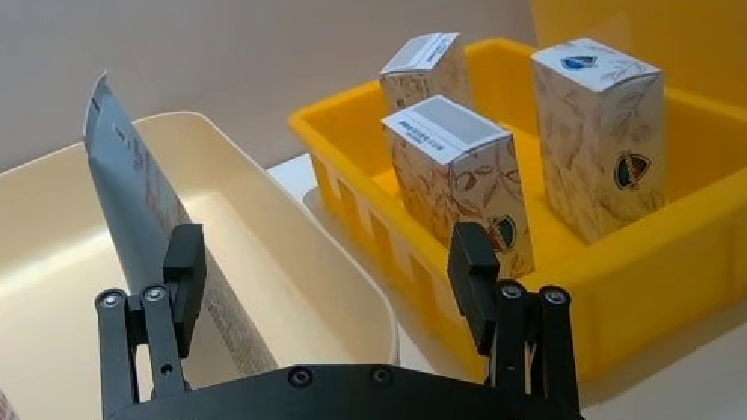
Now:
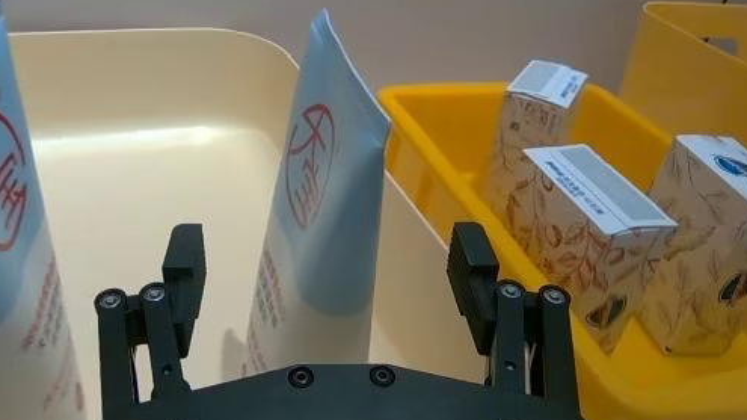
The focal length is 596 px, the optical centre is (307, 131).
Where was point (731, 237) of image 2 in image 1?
[593, 127]
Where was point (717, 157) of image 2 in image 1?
[564, 60]
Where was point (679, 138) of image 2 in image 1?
[534, 56]
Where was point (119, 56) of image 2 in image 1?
[67, 172]
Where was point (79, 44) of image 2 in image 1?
[29, 175]
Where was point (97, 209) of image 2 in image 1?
[79, 309]
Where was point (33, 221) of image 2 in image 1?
out of view
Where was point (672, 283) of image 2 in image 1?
[581, 188]
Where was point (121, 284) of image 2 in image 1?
hidden
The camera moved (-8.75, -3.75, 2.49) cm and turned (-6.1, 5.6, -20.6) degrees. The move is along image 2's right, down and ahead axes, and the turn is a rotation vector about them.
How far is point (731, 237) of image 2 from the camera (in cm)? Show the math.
Same point in image 1: (593, 127)
Lens distortion: small
Without the rotation = (593, 127) rotated by (6.1, -5.6, 20.6) degrees = (520, 153)
Disparity in x = 520 − 731 = -211 px
Pixels from centre = 520 − 307 = 213 px
Depth = (focal length × move right − pixels from centre × move ahead) / disparity = (596 × (-8.75) − 213 × 2.49) / (-211) = (-5215 − 530.37) / (-211) = -5745.37 / (-211) = 27.2 cm
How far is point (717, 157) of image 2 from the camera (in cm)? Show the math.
Same point in image 1: (564, 60)
Lens distortion: small
Without the rotation = (564, 60) rotated by (6.1, -5.6, 20.6) degrees = (520, 83)
Disparity in x = 520 − 717 = -197 px
Pixels from centre = 520 − 307 = 213 px
Depth = (focal length × move right − pixels from centre × move ahead) / disparity = (596 × (-8.75) − 213 × 2.49) / (-197) = (-5215 − 530.37) / (-197) = -5745.37 / (-197) = 29.2 cm
